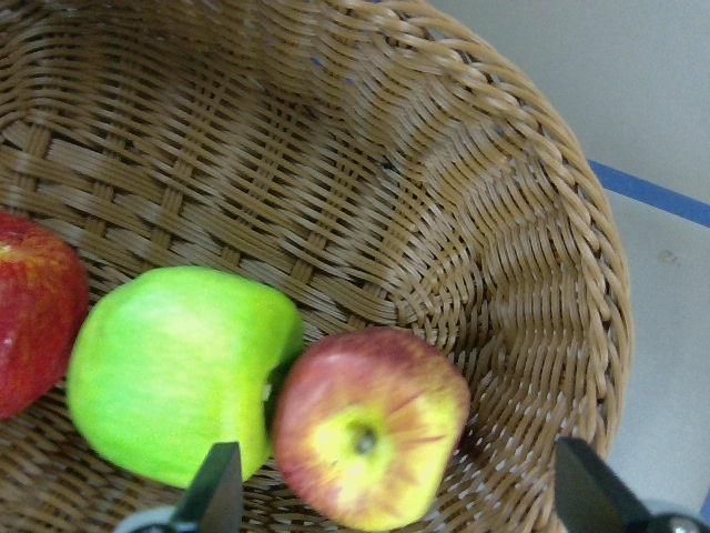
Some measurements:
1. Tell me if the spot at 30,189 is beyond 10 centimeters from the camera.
yes
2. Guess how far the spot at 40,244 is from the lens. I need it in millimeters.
roughly 188 millimeters
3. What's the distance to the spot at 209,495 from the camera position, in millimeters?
roughly 117 millimeters
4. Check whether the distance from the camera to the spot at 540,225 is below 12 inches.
yes
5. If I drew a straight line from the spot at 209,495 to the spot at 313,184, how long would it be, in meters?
roughly 0.143 meters
